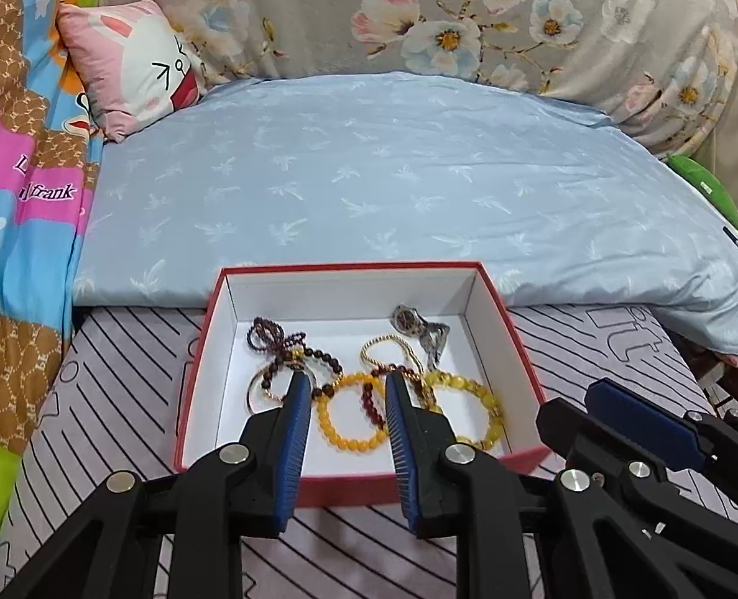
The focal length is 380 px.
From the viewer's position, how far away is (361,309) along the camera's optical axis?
1.146ft

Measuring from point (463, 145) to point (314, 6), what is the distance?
0.555 metres

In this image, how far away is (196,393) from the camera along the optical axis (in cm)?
22.5

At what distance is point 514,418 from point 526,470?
4.6 cm

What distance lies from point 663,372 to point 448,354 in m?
0.249

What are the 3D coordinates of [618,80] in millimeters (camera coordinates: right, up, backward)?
(751, 629, -809)

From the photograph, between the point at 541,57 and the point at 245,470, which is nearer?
the point at 245,470

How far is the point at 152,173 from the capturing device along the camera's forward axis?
0.492m

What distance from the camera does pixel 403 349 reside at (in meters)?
0.334

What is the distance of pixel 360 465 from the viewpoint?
25.3cm

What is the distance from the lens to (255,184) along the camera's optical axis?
469mm

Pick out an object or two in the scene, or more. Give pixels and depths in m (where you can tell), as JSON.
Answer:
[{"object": "silver watch", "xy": [409, 320], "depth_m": 0.342}, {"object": "orange-yellow bead bracelet", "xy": [325, 413]}, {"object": "pale yellow bead bracelet", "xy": [470, 384]}, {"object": "pink rabbit pillow", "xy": [142, 65], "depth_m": 0.587}, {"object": "gold chain", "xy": [383, 338]}, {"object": "folded light blue quilt", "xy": [409, 177], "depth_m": 0.512}]

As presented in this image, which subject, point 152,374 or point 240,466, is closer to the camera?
point 240,466

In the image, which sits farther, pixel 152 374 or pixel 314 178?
pixel 314 178

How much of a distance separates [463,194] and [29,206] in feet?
1.899

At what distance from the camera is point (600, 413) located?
0.128m

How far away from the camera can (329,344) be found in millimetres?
333

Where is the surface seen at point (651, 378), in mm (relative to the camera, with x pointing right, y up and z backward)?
(293, -84, -309)
